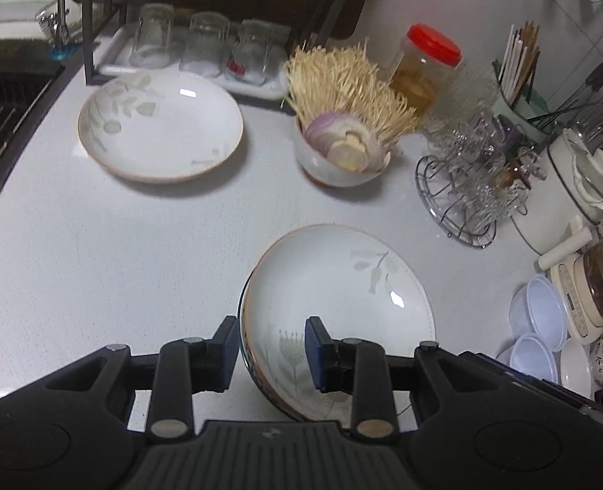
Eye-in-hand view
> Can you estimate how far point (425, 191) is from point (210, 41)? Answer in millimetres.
Approximately 371 millimetres.
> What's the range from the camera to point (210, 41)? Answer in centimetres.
The camera is 42 centimetres from point (210, 41).
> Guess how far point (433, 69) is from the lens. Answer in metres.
I'd estimate 0.46 metres.
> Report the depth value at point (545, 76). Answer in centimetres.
Around 52 centimetres.
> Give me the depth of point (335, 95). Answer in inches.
I'd estimate 14 inches.
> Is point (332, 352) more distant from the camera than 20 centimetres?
No.
